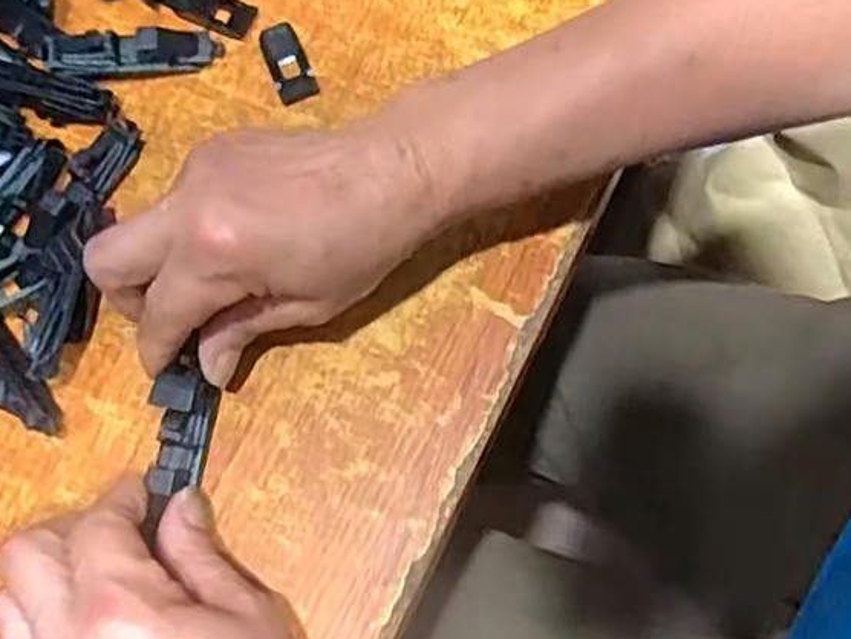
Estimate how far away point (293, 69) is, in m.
0.414
